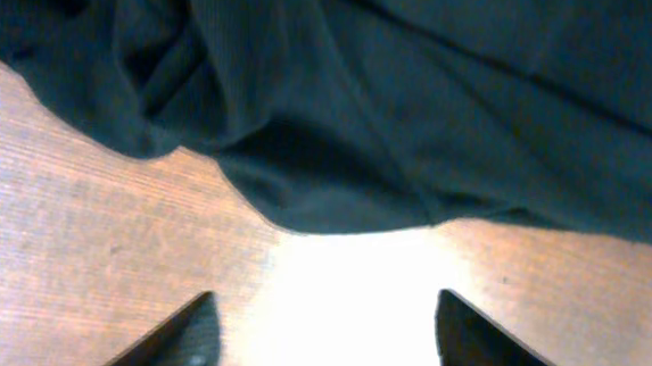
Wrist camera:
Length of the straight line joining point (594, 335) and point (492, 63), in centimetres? 23.9 cm
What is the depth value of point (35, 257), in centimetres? 15.2 cm
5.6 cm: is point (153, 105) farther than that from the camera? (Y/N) Y
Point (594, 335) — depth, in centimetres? 28.2 cm
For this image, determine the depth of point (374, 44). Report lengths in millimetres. 162 mm
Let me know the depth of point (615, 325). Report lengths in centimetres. 28.6 cm
